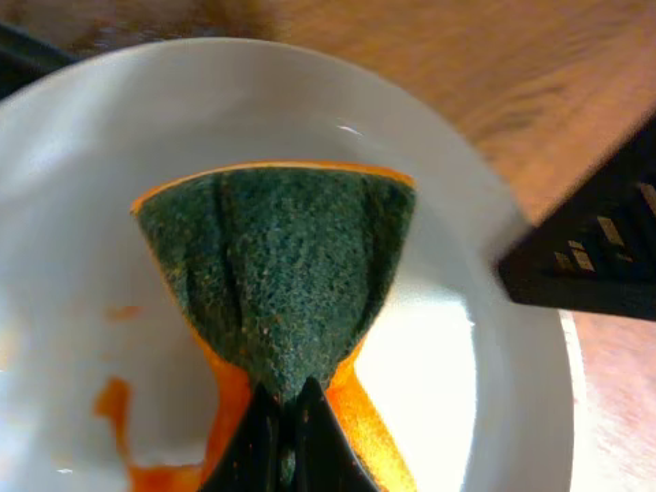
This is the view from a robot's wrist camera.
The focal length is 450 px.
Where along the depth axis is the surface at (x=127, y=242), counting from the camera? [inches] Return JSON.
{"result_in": 5.5}
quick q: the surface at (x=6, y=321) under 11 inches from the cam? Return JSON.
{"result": true}
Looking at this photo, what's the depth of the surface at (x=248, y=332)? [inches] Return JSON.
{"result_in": 3.4}
